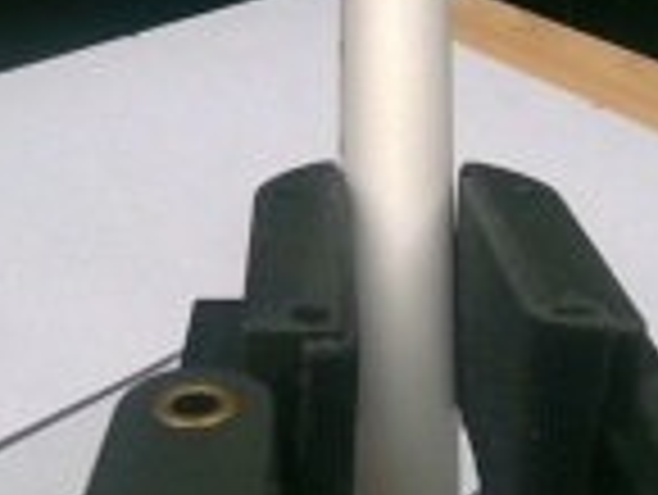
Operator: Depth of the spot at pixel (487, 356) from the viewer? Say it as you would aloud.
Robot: eight centimetres
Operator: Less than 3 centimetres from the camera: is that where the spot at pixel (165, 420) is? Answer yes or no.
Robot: no
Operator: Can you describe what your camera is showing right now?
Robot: Two dark gripper jaws stand on either side of a smooth, pale upright rod. Behind them is a plain whitish surface, with a strip of light wood at the upper right and dark areas in the top corners.
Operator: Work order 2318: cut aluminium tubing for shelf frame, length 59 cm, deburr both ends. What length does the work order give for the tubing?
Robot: The work order gives a length of 59 cm.
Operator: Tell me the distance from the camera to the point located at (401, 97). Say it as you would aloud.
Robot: nine centimetres
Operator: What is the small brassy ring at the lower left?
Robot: It's a metal-rimmed hole in a dark part of the gripper.
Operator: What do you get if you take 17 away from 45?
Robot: 28
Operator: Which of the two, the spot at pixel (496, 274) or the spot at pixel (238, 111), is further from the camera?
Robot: the spot at pixel (238, 111)
